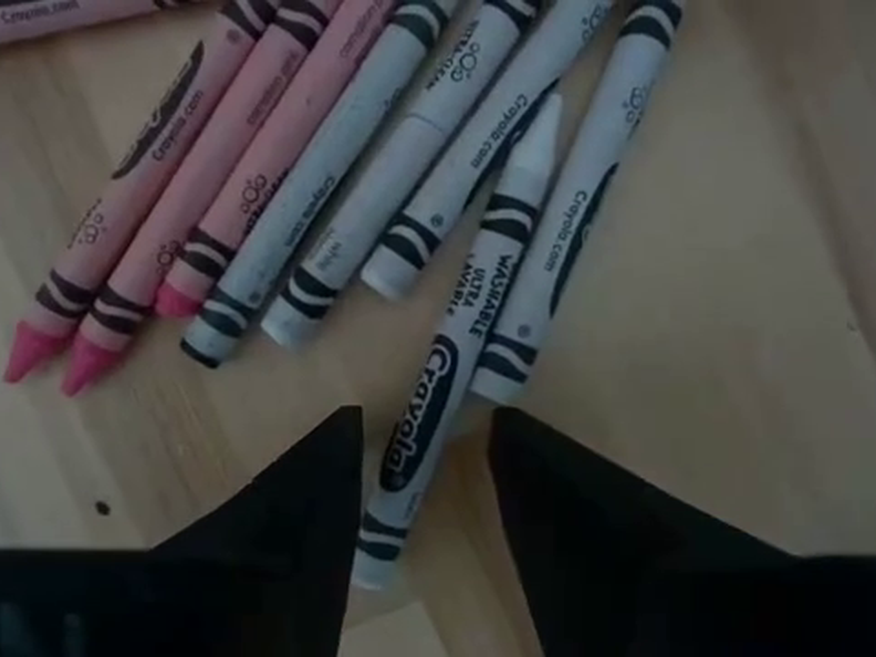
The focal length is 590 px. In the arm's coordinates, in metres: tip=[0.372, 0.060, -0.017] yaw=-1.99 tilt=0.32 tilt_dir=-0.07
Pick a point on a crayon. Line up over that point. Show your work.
Crayon: at (424, 429)
Going straight down, the gripper lands at: (436, 436)
Gap right in the picture ≈ -0.001 m
Gap up in the picture ≈ 0.005 m
Picture right, in the arm's axes = (cos(yaw), sin(yaw)) = (cos(-1.99), sin(-1.99)) = (-0.407, -0.913)
Picture up, in the arm's axes = (-sin(yaw), cos(yaw)) = (0.913, -0.407)
Move = gap right * picture right + gap up * picture up = -0.001 * (-0.407, -0.913) + 0.005 * (0.913, -0.407) = (0.005, -0.001) m
New position = tip + move = (0.372, 0.060) + (0.005, -0.001) = (0.377, 0.059) m
Distance to move = sqrt(0.005^2 + (-0.001)^2) = 0.005 m
Already lined up (within 0.02 m)? 0.005 < 0.02, so yes
